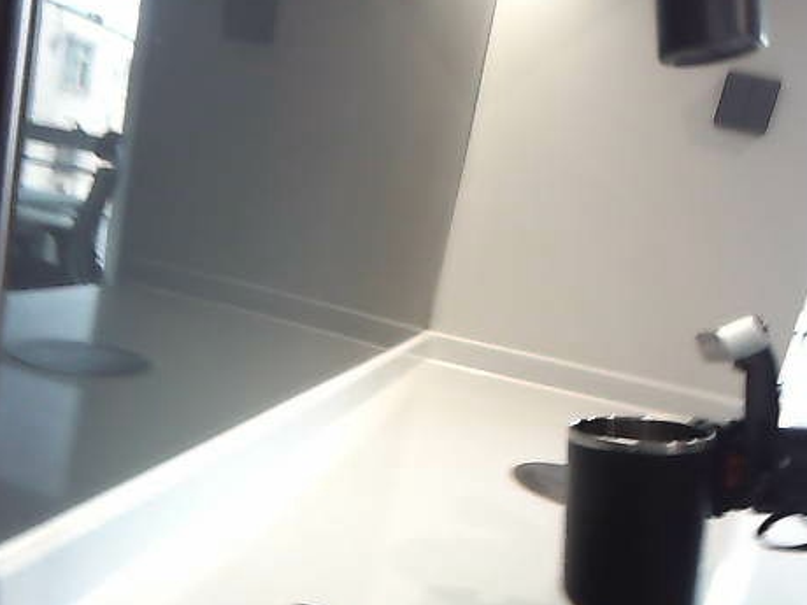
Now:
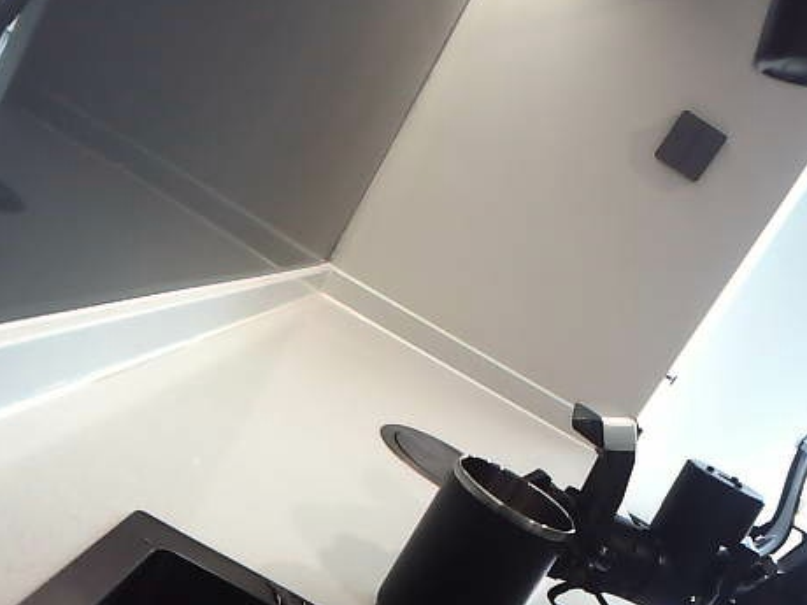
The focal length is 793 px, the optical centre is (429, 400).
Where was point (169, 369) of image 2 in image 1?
[305, 469]
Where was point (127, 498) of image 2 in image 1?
[289, 596]
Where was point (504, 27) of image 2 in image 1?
[529, 60]
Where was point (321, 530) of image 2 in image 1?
[474, 581]
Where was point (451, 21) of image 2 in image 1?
[478, 73]
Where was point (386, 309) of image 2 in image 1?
[495, 355]
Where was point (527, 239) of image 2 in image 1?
[611, 247]
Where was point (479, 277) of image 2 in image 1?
[576, 298]
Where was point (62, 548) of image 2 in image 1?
out of view
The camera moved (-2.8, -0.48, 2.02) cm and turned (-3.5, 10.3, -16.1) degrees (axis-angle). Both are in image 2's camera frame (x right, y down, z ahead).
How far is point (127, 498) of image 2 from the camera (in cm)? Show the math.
Same point in image 1: (289, 596)
Lens distortion: small
Corrected for the turn = (289, 596) rotated by (3.5, -10.3, 16.1) degrees = (95, 486)
Parallax in x = 95 − 127 = -32 px
Pixels from centre = 95 − 429 = -334 px
Depth = (focal length × move right − pixels from centre × move ahead) / parallax = (793 × (-2.8) − (-334) × 2.02) / (-32) = (-2220.4 − (-674.68)) / (-32) = -1545.72 / (-32) = 48.3 cm
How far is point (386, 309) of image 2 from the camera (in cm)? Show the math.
Same point in image 1: (495, 355)
Lens distortion: small
Corrected for the turn = (495, 355) rotated by (3.5, -10.3, 16.1) degrees = (371, 307)
Parallax in x = 371 − 386 = -15 px
Pixels from centre = 371 − 429 = -58 px
Depth = (focal length × move right − pixels from centre × move ahead) / parallax = (793 × (-2.8) − (-58) × 2.02) / (-15) = (-2220.4 − (-117.16)) / (-15) = -2103.24 / (-15) = 140.2 cm
